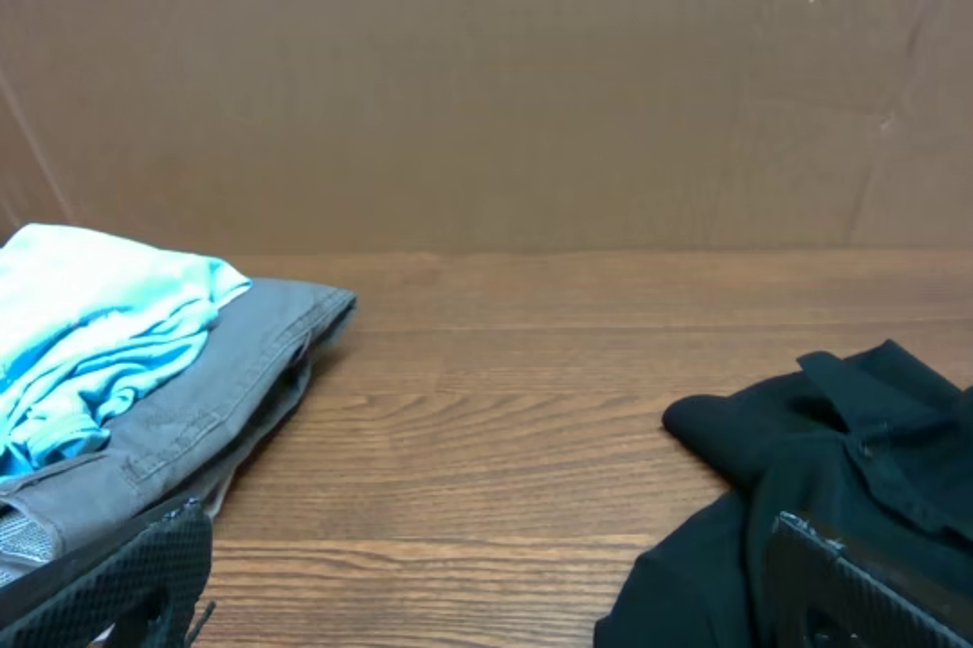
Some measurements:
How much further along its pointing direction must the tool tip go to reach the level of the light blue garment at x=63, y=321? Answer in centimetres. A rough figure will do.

Approximately 21 centimetres

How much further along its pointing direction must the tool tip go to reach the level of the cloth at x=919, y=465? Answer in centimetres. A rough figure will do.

Approximately 18 centimetres

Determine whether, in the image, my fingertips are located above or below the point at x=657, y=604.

Above

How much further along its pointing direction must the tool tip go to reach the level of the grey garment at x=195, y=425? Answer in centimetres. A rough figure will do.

Approximately 17 centimetres

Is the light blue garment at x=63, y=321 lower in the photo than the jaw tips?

No

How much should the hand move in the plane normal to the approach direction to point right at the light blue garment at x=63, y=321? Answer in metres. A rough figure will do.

Left: 0.23 metres, down: 0.06 metres

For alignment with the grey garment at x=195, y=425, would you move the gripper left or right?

Left

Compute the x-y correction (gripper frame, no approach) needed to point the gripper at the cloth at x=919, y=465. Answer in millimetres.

Right: 234 millimetres, down: 136 millimetres

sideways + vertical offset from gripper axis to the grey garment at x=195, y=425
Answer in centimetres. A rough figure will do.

Left: 15 centimetres, down: 10 centimetres

